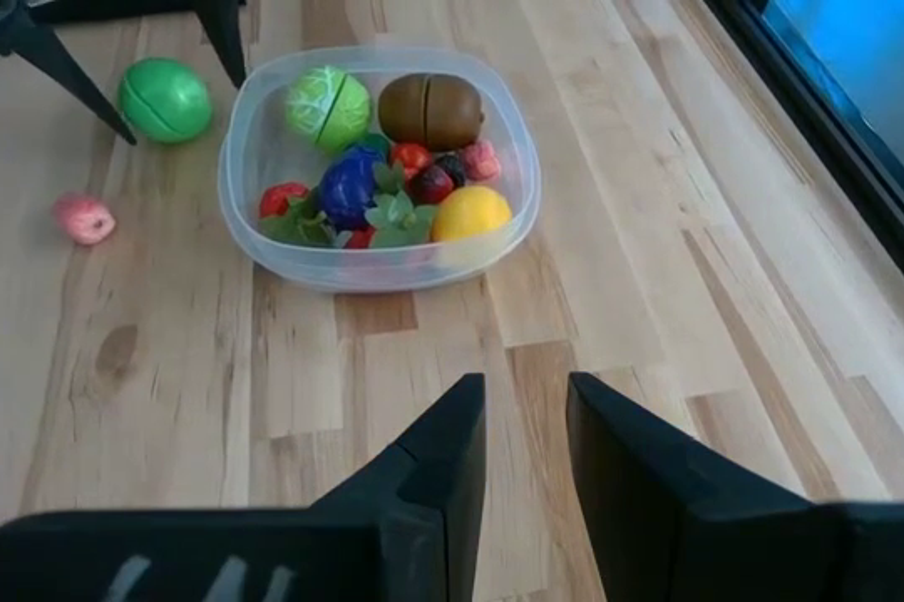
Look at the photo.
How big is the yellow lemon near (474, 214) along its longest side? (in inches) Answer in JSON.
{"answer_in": 1.6}
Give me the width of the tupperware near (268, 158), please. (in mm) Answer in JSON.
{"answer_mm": 170}
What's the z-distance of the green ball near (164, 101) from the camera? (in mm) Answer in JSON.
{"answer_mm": 319}
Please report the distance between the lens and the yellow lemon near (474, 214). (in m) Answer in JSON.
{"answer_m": 0.284}
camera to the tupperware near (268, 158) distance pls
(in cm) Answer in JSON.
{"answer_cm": 33.6}
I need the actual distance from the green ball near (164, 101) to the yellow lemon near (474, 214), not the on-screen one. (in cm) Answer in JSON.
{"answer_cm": 20.1}
